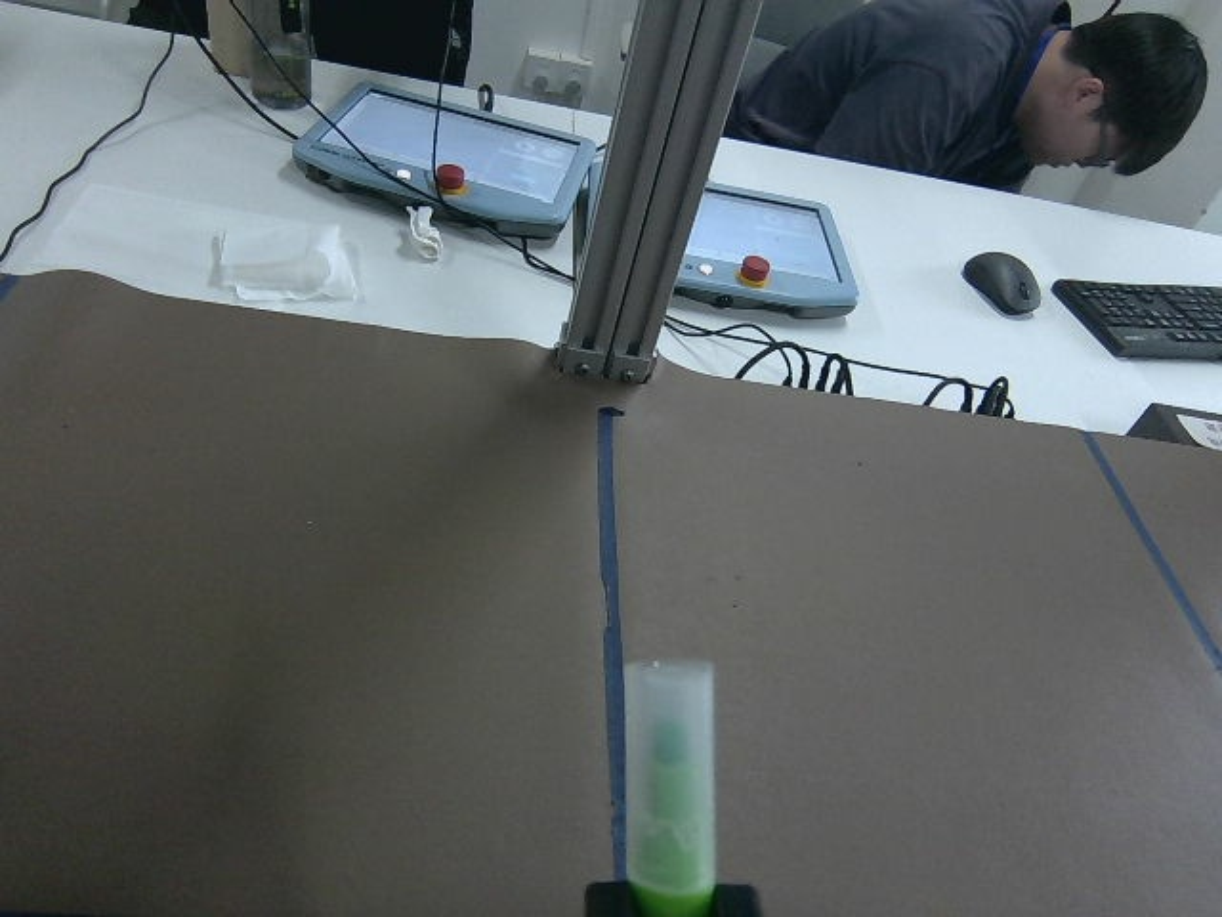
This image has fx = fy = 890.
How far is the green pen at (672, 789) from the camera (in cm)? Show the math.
Actual size ≈ 1.6 cm
Opposite edges: (627, 789), (715, 789)
Apparent size = 715 - 627 = 88 px
Distance from the camera = focal length × actual size / apparent size = 890 × 1.6 / 88 = 16.2 cm
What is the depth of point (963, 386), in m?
0.809
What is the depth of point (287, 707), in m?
0.414
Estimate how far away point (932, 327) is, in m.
1.005
